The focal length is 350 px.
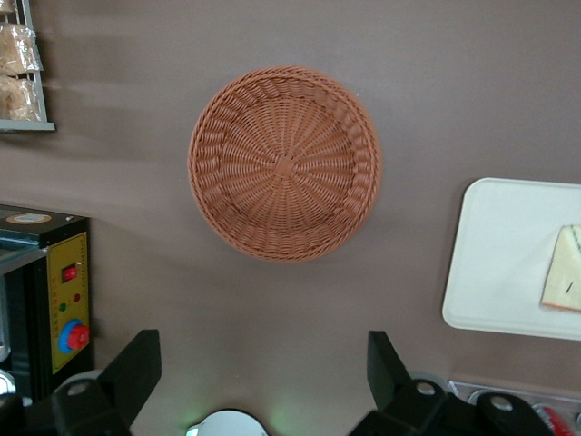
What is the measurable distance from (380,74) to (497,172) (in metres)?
0.24

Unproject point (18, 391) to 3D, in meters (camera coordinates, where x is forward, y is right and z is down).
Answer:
(0.572, -0.446, 0.275)

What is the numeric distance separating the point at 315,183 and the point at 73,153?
1.396 feet

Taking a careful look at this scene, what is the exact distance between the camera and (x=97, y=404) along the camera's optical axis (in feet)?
0.32

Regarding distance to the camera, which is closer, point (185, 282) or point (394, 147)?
point (394, 147)

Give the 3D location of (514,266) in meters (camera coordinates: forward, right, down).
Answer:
(0.591, 0.374, 0.074)

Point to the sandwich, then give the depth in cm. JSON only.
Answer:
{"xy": [565, 282], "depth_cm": 59.1}

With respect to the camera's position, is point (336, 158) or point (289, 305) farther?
point (289, 305)

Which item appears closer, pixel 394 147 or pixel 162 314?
pixel 394 147

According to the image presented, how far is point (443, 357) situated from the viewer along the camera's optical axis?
0.64 metres

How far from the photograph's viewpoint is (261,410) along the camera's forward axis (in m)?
0.71

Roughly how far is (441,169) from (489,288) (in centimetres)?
22.7

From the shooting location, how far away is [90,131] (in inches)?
23.54

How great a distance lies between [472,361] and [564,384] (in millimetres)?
168

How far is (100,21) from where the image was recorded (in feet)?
1.82

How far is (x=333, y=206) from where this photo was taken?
1.887 feet

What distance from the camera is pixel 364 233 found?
23.66 inches

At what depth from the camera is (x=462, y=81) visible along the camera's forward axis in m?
0.53
